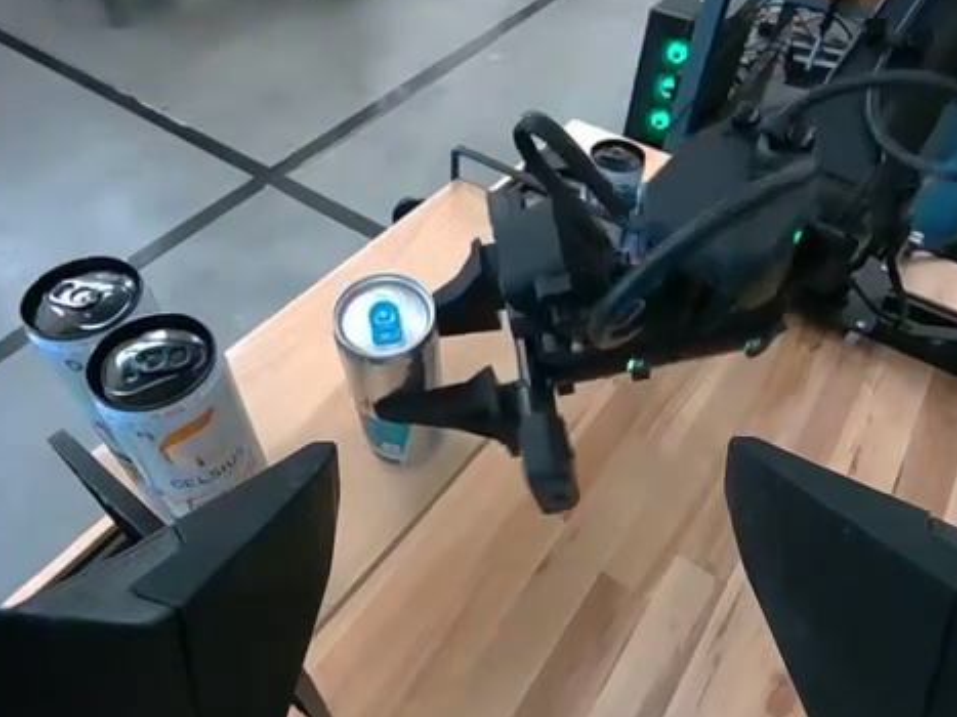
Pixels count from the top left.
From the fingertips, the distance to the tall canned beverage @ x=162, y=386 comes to 8.4 in.
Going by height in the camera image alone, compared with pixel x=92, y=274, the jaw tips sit lower.
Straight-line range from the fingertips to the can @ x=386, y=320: 9.1 in.
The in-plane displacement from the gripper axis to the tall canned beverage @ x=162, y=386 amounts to 5.4 in left and 1.9 in down.
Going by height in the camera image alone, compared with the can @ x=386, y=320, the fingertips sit lower.
